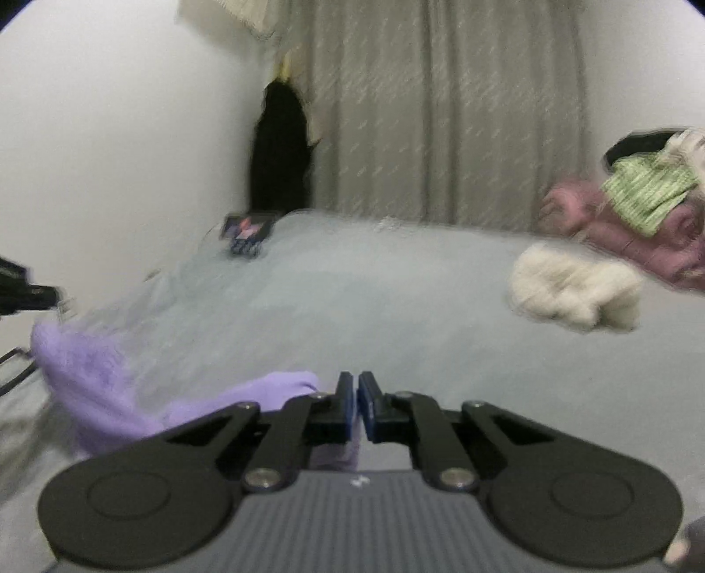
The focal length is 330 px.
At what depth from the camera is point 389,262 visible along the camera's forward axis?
82.5cm

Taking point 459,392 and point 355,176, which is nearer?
point 459,392

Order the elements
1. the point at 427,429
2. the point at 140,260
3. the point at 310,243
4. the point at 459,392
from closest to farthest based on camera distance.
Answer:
1. the point at 427,429
2. the point at 459,392
3. the point at 310,243
4. the point at 140,260

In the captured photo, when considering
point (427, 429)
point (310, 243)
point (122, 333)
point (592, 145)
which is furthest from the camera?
point (592, 145)

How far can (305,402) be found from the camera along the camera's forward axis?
94 mm

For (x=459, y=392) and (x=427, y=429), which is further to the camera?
(x=459, y=392)

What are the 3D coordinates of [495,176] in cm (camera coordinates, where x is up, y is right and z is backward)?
(93.9, 100.4, -216.2)

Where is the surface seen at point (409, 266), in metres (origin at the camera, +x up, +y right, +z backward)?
(0.088, 0.121, -0.793)

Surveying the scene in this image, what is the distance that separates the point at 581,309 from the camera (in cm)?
47.6

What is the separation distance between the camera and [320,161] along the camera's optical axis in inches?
89.68

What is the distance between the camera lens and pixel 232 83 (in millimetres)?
1716

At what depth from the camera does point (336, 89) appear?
206.3 cm

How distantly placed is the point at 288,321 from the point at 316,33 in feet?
8.413

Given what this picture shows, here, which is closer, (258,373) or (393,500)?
(393,500)

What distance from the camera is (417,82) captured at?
1.975 meters

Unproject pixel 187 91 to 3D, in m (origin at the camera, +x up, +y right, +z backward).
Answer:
(1.137, -0.926, -1.307)

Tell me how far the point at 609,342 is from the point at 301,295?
1.811 feet

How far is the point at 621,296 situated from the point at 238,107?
2343 mm

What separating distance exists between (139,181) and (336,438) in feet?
5.113

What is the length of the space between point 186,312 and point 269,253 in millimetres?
421

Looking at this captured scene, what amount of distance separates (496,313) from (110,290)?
1374mm

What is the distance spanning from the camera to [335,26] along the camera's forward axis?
1860 mm

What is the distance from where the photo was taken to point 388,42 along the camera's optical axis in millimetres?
1872
